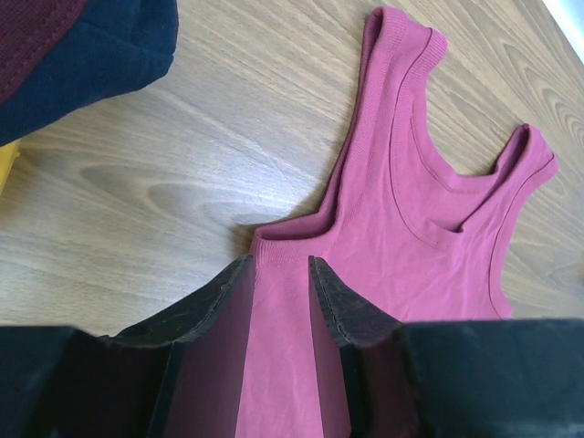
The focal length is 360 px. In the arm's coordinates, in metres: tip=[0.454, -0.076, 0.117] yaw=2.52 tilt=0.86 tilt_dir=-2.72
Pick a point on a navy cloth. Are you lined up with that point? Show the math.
Navy cloth: pixel (92, 46)
Where the gripper would land if lowered vertically: (208, 225)
Offset right in the picture ≈ -0.062 m
Offset up in the picture ≈ 0.078 m
Picture right, in the arm's axes = (cos(yaw), sin(yaw)) = (cos(2.52), sin(2.52)) = (-0.813, 0.582)
Picture up, in the arm's axes = (-sin(yaw), cos(yaw)) = (-0.582, -0.813)
Move = offset right * picture right + offset up * picture up = -0.062 * (-0.813, 0.582) + 0.078 * (-0.582, -0.813) = (0.005, -0.099) m
Goal = tip + move = (0.454, -0.076) + (0.005, -0.099) = (0.459, -0.175) m
Length of the move = sqrt(0.005^2 + (-0.099)^2) = 0.099 m
Lined up (within 0.02 m)? 0.099 >= 0.02, so no
